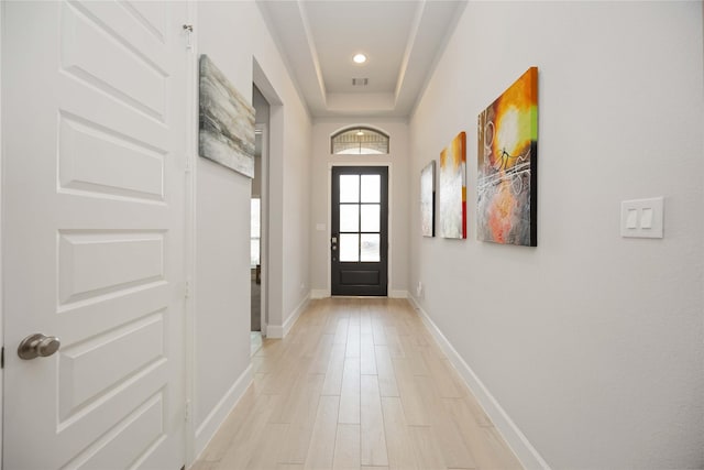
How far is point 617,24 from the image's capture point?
3.46ft

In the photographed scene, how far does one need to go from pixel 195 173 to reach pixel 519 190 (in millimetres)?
1576

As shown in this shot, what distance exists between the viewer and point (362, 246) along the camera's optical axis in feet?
18.4

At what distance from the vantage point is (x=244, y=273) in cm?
241

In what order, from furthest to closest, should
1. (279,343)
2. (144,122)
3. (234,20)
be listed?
(279,343) > (234,20) > (144,122)

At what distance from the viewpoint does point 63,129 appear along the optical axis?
0.95m

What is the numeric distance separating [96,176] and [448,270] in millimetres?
2729

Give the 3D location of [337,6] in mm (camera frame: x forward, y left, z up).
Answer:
(3150, 137, 2114)

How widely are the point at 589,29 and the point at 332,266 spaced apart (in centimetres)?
473

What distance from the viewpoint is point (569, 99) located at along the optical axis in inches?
51.5

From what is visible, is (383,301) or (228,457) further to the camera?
(383,301)

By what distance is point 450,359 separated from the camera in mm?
2902

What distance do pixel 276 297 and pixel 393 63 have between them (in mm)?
3159

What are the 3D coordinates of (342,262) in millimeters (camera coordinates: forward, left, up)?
(5609, 154, -453)

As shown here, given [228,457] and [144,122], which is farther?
[228,457]

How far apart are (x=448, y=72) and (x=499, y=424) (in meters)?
2.86

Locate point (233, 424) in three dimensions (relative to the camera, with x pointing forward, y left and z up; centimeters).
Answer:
(195, 68, -108)

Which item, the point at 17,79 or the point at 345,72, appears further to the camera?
the point at 345,72

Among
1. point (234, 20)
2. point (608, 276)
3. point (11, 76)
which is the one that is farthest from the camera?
point (234, 20)

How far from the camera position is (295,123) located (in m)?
4.32

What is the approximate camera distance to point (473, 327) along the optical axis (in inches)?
94.3

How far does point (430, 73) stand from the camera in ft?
12.9

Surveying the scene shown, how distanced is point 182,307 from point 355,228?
163 inches
